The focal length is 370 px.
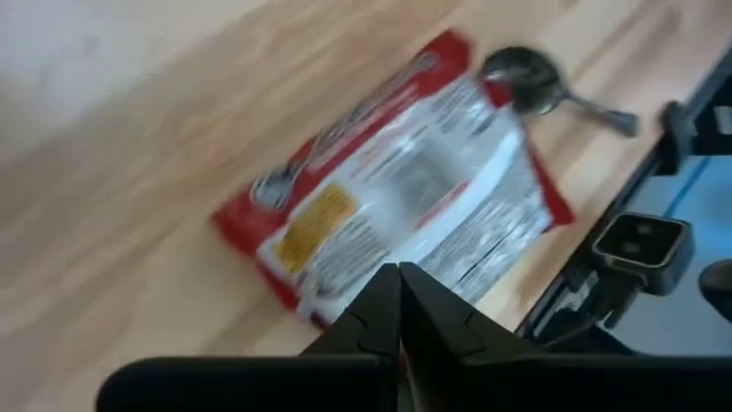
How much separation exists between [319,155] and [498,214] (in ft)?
0.249

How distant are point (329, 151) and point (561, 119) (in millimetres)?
177

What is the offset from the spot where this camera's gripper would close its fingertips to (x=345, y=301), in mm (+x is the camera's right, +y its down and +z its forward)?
(-18, 14, 26)

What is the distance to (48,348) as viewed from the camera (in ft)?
0.406

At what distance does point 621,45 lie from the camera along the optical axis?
0.878 feet

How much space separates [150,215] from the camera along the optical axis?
0.439ft

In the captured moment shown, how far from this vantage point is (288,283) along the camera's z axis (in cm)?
13.5

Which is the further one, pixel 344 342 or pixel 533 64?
pixel 533 64

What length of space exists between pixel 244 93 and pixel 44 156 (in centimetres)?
6.8

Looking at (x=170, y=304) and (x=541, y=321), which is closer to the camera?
(x=170, y=304)

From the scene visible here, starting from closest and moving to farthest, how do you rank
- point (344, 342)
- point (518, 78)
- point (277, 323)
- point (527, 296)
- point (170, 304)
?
point (344, 342), point (170, 304), point (277, 323), point (518, 78), point (527, 296)

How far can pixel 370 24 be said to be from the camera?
0.168 metres

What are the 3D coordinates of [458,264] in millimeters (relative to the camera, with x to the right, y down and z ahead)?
(36, 22, 147)

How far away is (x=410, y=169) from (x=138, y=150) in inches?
3.86

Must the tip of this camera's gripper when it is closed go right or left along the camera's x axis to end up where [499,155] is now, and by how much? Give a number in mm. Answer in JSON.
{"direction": "right", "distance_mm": 44}

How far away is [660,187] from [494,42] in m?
0.232

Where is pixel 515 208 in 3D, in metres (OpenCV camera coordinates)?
(0.062, 0.000, 0.156)

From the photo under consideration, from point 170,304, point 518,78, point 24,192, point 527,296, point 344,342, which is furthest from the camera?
point 527,296

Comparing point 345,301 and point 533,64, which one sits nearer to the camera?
point 345,301

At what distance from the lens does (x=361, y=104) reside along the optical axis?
0.157 metres

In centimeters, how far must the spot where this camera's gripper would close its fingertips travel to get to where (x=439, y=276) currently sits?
3.9

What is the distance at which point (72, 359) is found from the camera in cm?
12.7

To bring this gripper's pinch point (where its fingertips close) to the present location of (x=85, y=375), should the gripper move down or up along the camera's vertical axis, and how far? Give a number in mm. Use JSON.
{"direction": "down", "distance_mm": 40}

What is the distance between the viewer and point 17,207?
0.116 m

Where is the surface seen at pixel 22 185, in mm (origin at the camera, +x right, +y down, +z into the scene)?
(-109, -8, 116)

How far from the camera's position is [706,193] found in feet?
1.240

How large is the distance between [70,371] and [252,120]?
0.361 feet
